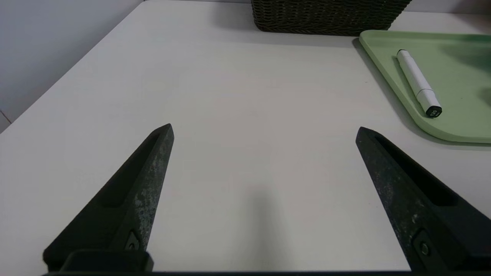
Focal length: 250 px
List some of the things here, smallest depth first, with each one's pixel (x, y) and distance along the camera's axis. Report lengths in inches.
- white marker: [423, 92], 11.3 in
- green tray: [457, 67], 14.1 in
- black wicker basket: [344, 17], 16.0 in

